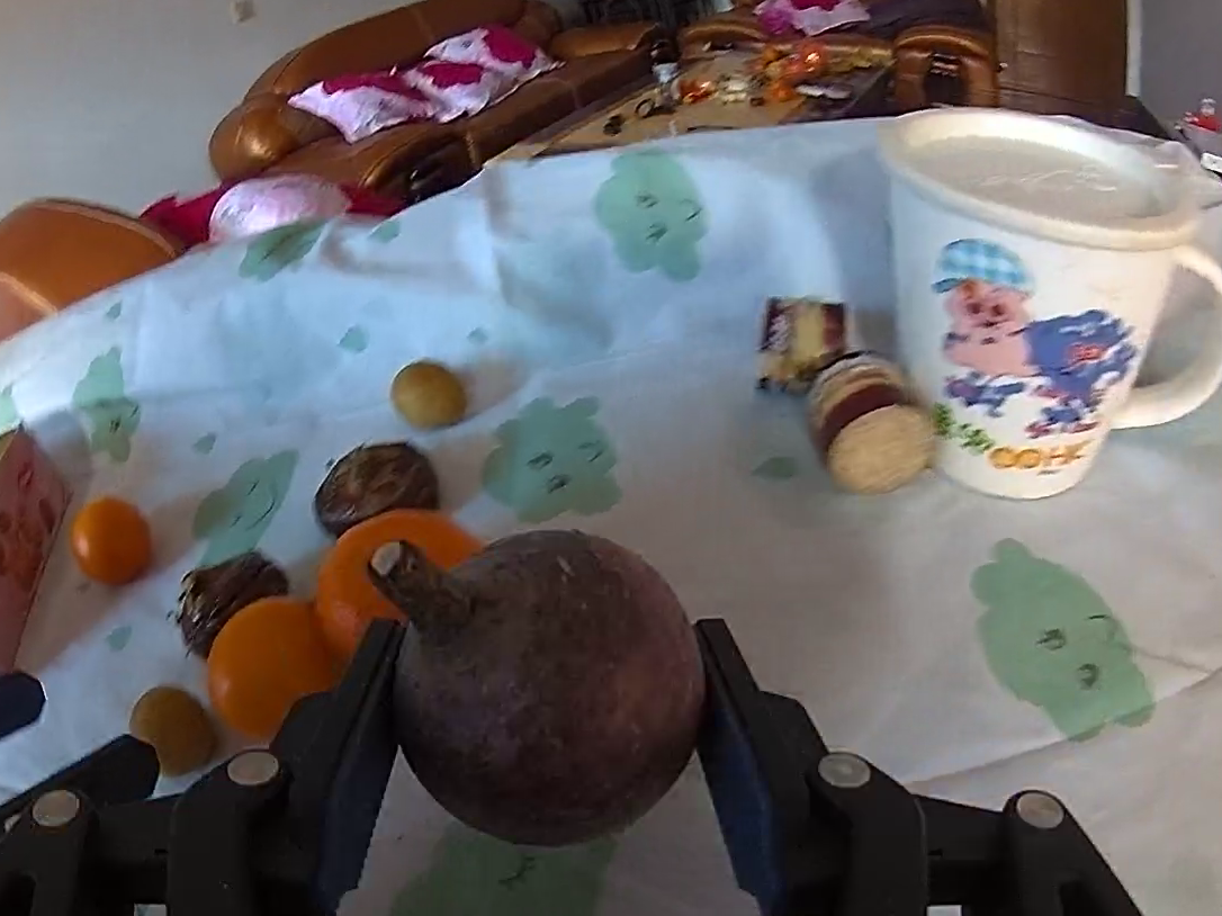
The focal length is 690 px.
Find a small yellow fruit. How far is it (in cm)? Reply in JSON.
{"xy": [424, 391], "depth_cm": 26.0}
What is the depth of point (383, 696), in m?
0.094
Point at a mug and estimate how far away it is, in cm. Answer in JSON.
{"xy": [1038, 239], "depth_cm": 12.3}
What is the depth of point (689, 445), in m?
0.229
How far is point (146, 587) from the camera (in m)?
0.237
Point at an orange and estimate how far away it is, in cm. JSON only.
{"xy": [113, 544], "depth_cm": 23.1}
